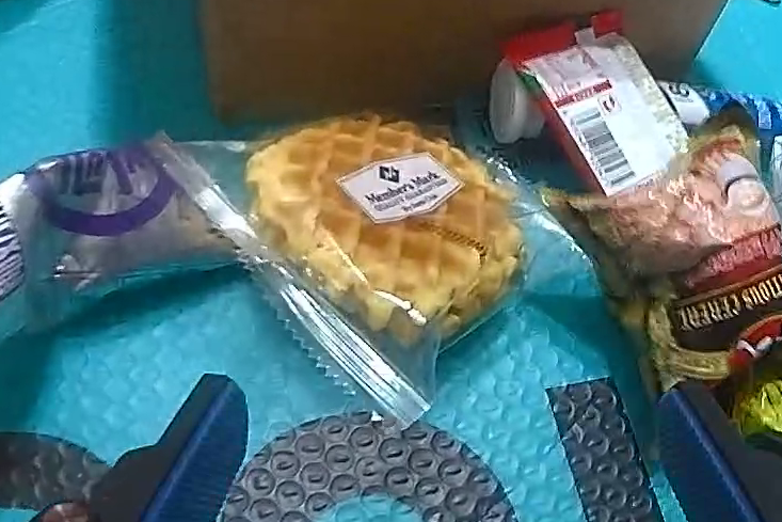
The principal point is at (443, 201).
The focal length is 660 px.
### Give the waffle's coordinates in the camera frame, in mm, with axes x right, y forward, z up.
[-2, 180, -16]

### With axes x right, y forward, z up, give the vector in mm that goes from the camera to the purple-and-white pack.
[-105, 132, -12]

